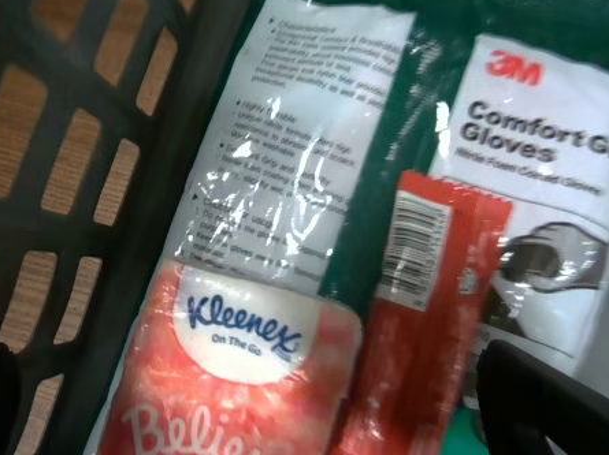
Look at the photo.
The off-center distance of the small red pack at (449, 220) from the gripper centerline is 56 mm to the right.
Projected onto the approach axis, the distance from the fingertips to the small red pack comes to 40 mm.
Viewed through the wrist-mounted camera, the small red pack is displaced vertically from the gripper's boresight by 15 mm up.
